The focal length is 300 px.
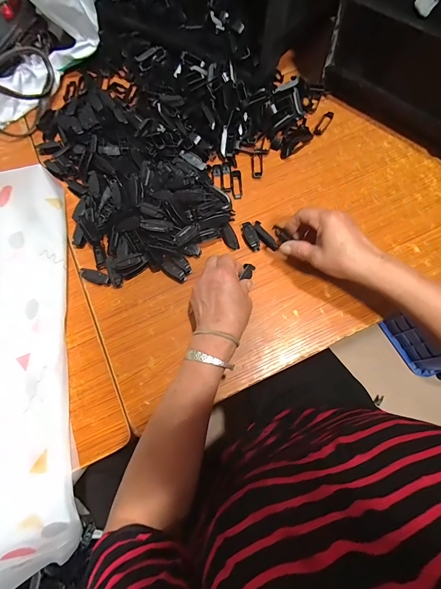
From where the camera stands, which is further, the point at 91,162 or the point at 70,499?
the point at 91,162

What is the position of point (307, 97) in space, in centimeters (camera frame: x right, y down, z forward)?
(16.0, -36.3, 54.7)

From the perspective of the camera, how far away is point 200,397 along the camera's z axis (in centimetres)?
32.6

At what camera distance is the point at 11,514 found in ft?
1.22

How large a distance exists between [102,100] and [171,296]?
40.1 cm

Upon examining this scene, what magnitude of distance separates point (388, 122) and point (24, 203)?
2.119ft

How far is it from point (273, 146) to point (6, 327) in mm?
524

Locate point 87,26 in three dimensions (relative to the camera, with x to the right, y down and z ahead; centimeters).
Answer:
(-24.2, -48.9, 54.1)

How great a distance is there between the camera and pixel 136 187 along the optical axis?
0.46 meters

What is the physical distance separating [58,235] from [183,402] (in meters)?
0.34

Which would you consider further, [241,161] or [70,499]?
[241,161]

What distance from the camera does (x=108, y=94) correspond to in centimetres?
57.1

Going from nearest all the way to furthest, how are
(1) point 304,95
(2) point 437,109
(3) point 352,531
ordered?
(3) point 352,531
(2) point 437,109
(1) point 304,95

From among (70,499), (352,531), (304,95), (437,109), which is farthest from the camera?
(304,95)

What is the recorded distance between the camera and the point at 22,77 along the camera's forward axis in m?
0.57

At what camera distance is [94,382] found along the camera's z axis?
0.42 metres

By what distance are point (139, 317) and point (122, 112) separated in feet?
1.24

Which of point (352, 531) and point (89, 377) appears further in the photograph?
point (89, 377)

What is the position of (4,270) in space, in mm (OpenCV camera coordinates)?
(-328, -36, 449)

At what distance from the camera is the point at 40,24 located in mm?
553

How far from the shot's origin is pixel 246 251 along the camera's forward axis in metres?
0.47

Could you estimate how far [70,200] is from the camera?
0.52m

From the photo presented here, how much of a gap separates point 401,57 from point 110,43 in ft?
1.75
